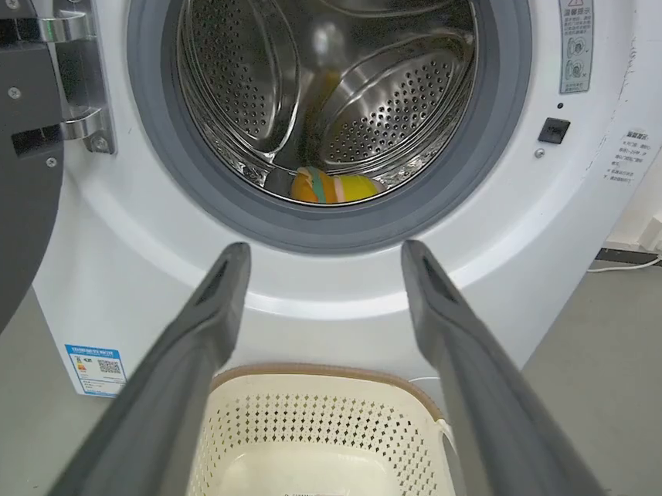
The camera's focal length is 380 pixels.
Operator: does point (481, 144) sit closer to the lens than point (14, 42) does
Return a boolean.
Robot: False
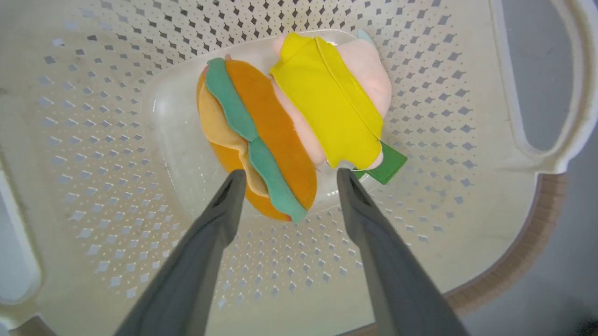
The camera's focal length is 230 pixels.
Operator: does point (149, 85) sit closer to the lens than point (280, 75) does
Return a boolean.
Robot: False
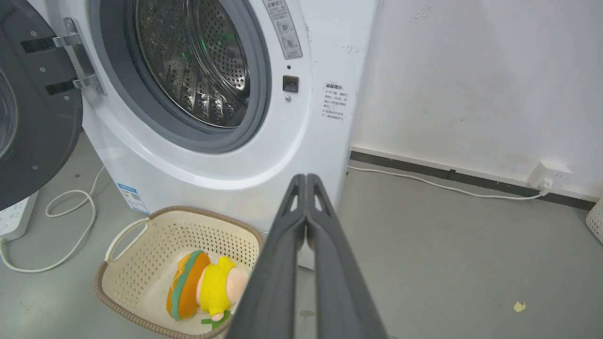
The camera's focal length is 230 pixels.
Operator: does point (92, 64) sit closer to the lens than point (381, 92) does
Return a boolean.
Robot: True
